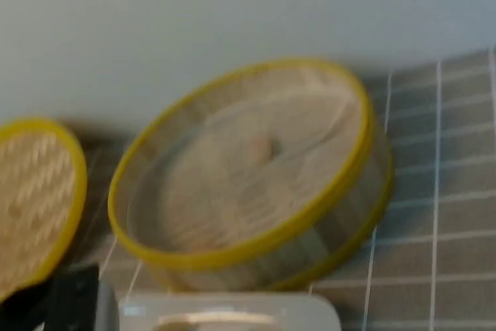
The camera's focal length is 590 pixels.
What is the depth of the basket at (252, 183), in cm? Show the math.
Real size ≈ 24.0 cm
Opposite edges: (124, 245), (380, 127)
Size in the image = √((380 - 124)² + (245 - 127)²) = 282 px
Depth = focal length · real size / size in the image = 590 · 24.0 / 282 = 50.2 cm
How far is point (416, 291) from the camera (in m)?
0.438
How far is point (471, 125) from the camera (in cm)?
51.1
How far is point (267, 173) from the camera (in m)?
0.553
